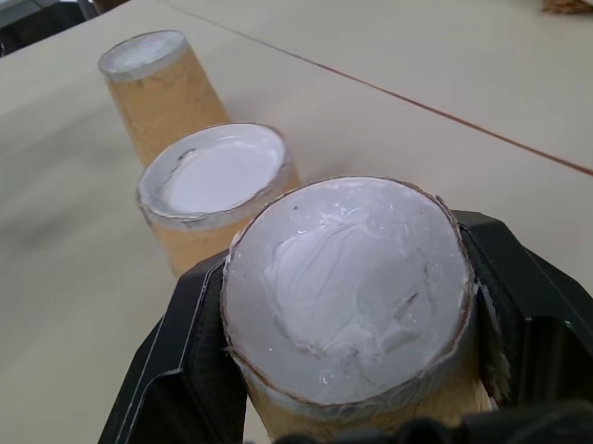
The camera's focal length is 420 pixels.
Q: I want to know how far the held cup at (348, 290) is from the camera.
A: about 7.2 centimeters
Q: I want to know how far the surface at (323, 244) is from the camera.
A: about 8.0 centimeters
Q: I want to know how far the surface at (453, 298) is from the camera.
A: about 6.5 centimeters
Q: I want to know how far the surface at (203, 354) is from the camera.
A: about 6.5 centimeters
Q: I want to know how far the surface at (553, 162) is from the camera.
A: about 23.6 centimeters
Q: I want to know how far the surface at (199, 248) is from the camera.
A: about 13.5 centimeters
